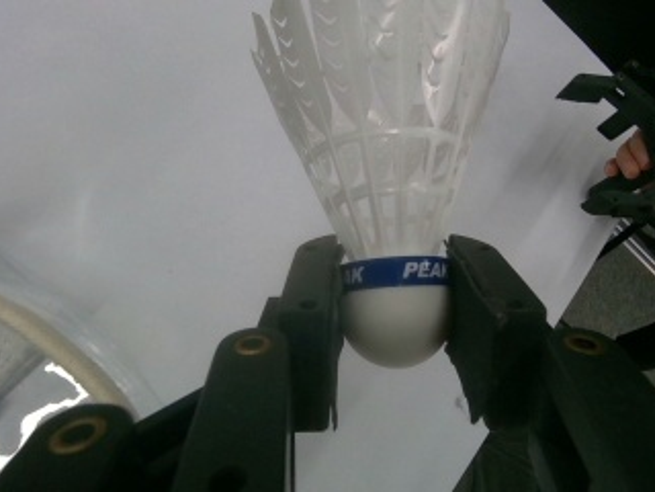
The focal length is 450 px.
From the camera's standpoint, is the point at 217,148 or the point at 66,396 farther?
the point at 217,148

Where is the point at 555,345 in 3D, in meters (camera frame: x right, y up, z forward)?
(0.036, -0.015, 0.067)

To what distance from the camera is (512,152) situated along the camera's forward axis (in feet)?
1.374

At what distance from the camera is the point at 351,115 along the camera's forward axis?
0.283 ft

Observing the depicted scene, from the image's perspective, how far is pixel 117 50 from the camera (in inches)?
13.24

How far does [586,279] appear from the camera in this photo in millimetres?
1275

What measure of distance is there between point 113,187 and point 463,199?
10.92 inches

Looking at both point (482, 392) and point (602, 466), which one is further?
point (482, 392)

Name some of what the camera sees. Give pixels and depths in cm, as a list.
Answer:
- shuttlecock (387, 185): 8.9 cm

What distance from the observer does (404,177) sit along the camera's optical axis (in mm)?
88

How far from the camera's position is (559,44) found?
47.7 cm

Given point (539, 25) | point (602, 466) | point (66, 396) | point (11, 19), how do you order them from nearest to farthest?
point (602, 466), point (66, 396), point (11, 19), point (539, 25)

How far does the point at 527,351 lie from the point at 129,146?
31.4 centimetres

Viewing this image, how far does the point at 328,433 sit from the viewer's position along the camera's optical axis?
304 millimetres

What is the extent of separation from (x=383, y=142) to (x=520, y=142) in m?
0.391

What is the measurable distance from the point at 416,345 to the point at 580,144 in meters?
0.450

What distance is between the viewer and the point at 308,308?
0.080 m

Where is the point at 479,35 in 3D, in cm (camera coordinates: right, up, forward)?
(3.0, 4.2, 8.6)
